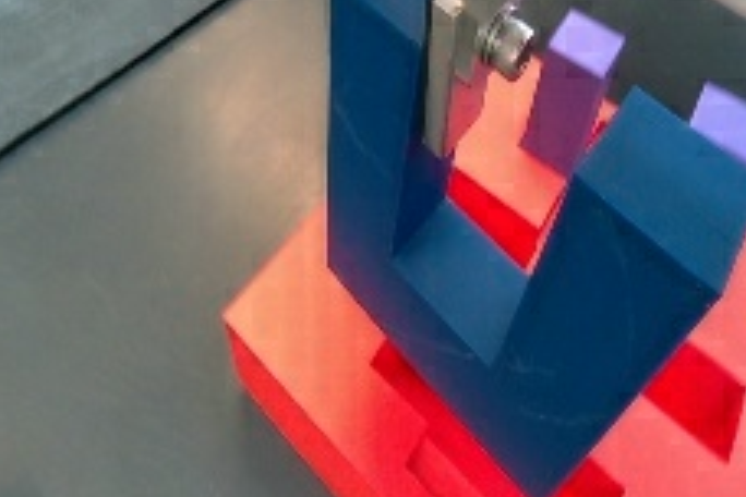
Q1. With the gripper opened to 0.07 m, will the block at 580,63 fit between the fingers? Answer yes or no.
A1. Yes.

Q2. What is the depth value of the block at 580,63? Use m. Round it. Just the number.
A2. 0.25

